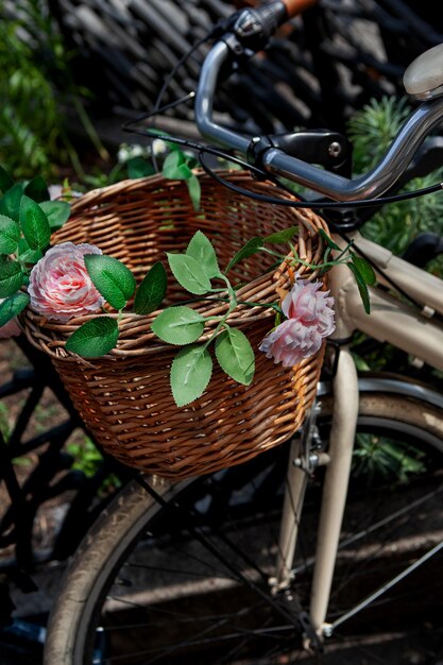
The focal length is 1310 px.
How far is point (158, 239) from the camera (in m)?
1.596
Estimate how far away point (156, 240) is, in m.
1.596
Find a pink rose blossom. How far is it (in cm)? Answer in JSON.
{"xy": [301, 324], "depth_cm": 126.3}
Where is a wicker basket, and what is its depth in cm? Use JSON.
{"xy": [147, 359], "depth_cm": 127.4}
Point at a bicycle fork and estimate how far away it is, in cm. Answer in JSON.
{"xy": [330, 487], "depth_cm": 156.7}
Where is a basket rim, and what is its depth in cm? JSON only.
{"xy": [141, 322], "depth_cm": 127.9}
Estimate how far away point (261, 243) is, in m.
1.319
